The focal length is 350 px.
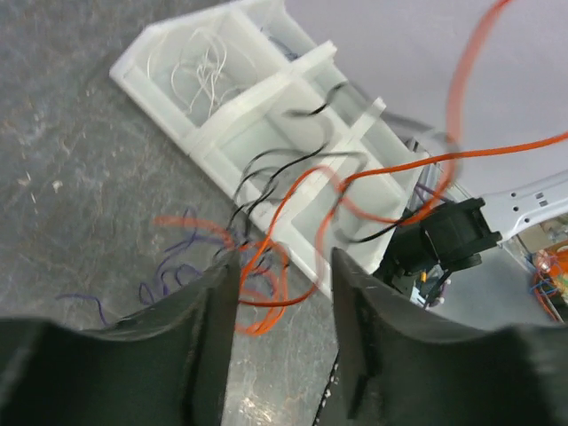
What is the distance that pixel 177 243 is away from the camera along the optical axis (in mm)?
366

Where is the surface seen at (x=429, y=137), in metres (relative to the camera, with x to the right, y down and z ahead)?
(0.294, -0.162, 0.731)

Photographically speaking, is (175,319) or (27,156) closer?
(175,319)

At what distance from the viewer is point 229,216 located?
1.360 feet

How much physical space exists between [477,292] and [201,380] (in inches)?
26.62

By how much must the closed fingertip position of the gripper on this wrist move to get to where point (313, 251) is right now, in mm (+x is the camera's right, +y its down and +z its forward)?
(30, 24, 255)

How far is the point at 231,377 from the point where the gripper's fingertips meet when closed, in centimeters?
24.5

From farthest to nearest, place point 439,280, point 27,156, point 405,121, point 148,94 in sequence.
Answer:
point 405,121 → point 439,280 → point 148,94 → point 27,156

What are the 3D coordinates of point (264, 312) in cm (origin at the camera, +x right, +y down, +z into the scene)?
(-2.9, 11.1, 38.9)

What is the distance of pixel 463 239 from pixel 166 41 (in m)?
0.424

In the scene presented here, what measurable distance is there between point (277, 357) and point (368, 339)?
1.060 feet

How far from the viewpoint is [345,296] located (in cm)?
11.2

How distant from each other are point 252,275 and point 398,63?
0.505 metres

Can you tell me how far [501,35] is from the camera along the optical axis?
0.563 metres

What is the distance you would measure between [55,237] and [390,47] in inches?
24.23

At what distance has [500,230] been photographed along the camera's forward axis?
420mm

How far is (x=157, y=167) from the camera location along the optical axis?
0.389 metres

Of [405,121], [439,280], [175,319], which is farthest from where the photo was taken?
[405,121]

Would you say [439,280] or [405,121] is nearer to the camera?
[439,280]

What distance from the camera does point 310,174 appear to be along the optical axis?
0.409 metres

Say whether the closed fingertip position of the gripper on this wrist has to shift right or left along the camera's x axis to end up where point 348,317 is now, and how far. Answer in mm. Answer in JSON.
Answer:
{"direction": "right", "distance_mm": 20}

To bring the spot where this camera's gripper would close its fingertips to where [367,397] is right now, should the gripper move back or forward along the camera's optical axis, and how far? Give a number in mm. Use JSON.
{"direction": "back", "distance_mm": 66}

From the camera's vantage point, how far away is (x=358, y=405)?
94 mm

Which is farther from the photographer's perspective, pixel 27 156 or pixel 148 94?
pixel 148 94

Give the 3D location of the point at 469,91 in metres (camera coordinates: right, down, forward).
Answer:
(0.334, -0.226, 0.639)

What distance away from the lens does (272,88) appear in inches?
16.94

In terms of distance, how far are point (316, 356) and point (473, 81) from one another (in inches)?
21.74
